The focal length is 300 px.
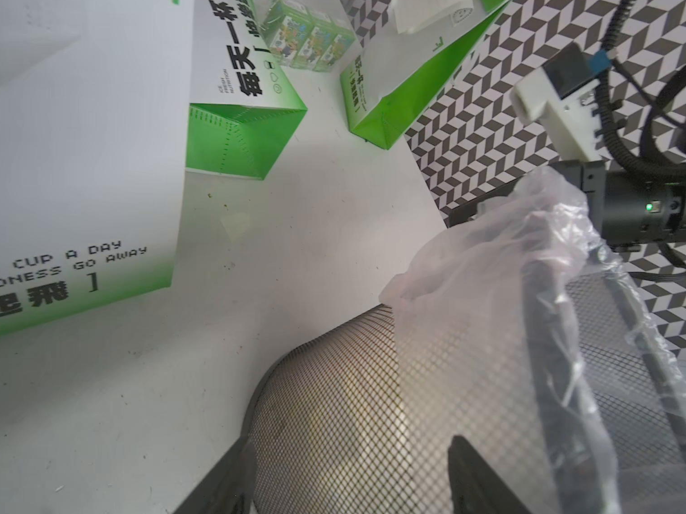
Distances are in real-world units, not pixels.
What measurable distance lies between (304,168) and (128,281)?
0.282m

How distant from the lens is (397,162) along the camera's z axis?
2.033ft

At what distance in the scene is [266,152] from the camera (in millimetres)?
338

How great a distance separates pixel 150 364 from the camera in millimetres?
242

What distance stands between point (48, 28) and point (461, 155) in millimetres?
678

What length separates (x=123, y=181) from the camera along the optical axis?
0.533ft

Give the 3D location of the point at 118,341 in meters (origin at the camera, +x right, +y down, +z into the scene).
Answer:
(-0.178, 0.064, 0.234)

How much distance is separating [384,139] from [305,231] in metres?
0.265

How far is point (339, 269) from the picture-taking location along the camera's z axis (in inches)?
16.65

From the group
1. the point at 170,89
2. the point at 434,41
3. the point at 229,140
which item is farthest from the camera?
the point at 434,41

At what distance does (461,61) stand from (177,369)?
502 mm

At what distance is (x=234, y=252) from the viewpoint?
1.073 feet

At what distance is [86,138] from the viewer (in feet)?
0.453

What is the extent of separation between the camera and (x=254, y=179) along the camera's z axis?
378mm

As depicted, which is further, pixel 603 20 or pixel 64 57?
pixel 603 20

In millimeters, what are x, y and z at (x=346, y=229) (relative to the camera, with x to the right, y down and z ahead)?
(7, -37, 461)

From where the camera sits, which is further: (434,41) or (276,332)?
(434,41)
